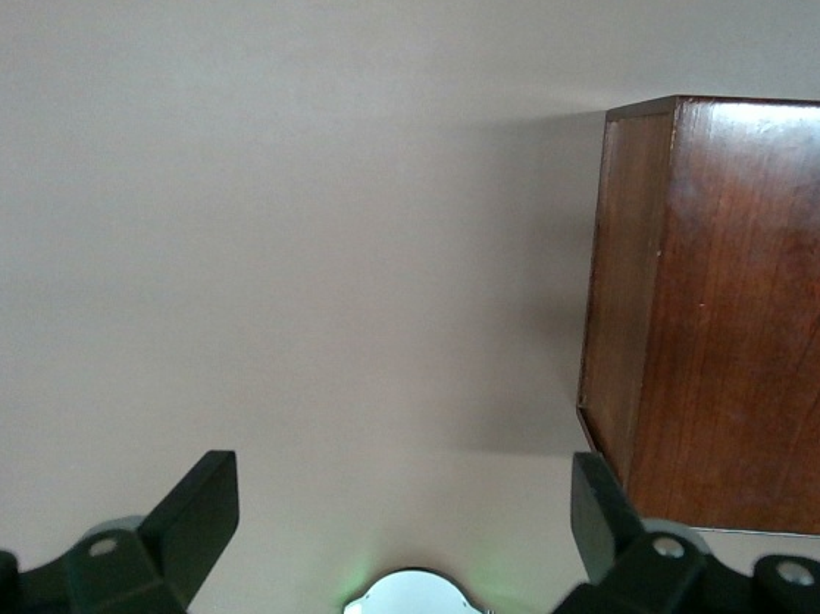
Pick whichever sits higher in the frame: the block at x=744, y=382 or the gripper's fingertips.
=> The block at x=744, y=382.
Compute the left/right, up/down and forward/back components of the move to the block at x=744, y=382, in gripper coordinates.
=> Right: 245 millimeters, down: 50 millimeters and forward: 269 millimeters.
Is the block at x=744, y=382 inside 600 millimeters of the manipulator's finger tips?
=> Yep.
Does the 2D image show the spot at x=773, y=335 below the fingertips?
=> Nope.
